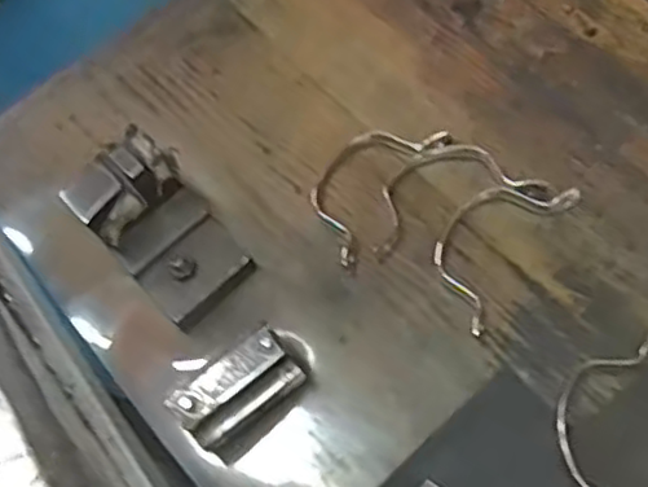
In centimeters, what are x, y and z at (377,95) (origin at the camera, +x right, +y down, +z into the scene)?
(3.8, -10.6, 56.0)

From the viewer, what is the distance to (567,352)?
466 millimetres

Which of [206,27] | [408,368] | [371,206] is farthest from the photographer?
[206,27]

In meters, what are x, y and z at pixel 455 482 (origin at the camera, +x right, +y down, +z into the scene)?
(0.074, 0.135, 0.439)

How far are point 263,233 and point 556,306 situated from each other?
192 millimetres

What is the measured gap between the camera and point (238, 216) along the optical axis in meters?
0.513

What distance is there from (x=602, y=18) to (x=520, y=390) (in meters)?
0.292

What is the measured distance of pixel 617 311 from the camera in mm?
474

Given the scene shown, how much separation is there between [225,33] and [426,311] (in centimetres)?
27.1

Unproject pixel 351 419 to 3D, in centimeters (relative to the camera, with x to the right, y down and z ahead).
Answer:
(1.6, 10.4, 46.5)

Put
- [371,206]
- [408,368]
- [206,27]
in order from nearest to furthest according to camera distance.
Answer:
[408,368] < [371,206] < [206,27]

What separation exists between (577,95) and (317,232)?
20.8 centimetres

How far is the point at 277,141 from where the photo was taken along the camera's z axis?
1.814 ft

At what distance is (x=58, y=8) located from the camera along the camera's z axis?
163.4 centimetres

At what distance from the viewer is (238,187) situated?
1.726 feet

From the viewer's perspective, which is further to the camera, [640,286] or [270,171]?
[270,171]

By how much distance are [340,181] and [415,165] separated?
5.2 cm

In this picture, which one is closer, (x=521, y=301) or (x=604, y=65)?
(x=521, y=301)

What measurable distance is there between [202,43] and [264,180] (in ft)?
0.449

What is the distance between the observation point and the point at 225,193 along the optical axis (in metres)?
0.520

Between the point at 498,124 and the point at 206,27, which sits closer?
the point at 498,124

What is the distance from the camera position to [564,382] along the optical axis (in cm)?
44.9

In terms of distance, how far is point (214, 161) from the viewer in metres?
0.533
